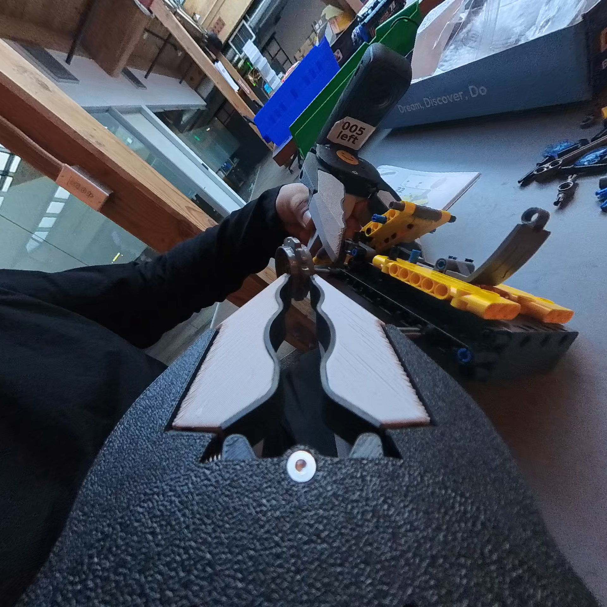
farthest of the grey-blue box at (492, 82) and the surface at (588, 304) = The grey-blue box at (492, 82)
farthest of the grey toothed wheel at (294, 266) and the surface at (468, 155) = The surface at (468, 155)
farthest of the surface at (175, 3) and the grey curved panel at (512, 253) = The surface at (175, 3)
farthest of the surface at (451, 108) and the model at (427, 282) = The surface at (451, 108)
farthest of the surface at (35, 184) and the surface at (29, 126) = The surface at (35, 184)
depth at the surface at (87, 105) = 3158mm
